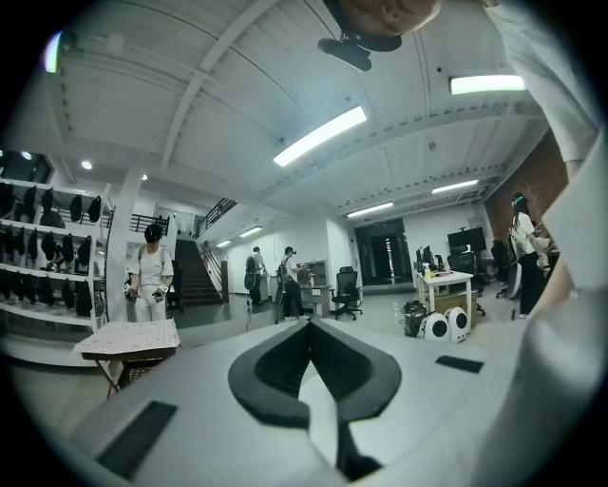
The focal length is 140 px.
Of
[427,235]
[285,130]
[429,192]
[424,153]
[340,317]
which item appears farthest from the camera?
[427,235]

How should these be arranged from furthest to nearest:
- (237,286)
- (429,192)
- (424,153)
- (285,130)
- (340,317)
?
(237,286) → (429,192) → (340,317) → (424,153) → (285,130)

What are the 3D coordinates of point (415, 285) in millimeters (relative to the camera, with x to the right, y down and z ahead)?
(3512, 1337, 3800)

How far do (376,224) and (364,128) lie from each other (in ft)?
11.977

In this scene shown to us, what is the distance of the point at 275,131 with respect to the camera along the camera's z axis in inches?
62.37

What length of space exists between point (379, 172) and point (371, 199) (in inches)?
41.17

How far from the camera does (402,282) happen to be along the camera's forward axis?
4.070m

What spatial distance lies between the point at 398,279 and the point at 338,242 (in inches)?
97.49

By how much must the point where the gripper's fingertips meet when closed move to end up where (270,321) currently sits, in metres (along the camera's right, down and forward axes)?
(-0.754, 1.590, 2.674)

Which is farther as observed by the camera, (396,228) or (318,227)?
(396,228)

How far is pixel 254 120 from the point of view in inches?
53.72

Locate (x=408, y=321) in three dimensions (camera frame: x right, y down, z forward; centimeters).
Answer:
(139.7, 105.4, 153.8)

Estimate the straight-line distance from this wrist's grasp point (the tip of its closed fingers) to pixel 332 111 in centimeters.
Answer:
207.4

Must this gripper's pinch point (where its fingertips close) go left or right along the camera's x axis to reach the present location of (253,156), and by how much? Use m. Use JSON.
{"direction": "left", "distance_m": 0.822}

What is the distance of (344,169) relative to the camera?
243.6 cm

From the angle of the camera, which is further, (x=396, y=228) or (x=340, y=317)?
(x=396, y=228)

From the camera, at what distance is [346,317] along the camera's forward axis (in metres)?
2.812

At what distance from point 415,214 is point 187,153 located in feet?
19.431

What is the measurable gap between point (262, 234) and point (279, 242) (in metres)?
0.831

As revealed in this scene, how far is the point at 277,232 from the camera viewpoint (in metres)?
4.299

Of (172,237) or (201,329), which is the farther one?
(172,237)

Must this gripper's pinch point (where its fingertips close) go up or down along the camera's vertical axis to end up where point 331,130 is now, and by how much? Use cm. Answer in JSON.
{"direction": "up", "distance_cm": 123.5}

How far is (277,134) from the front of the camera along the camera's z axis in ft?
5.341

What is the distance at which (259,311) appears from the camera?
111.24 inches

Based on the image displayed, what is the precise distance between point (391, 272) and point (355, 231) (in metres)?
1.917

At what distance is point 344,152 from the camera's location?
193.3 cm

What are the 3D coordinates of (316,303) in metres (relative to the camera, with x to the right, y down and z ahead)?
(0.254, 1.330, 3.020)
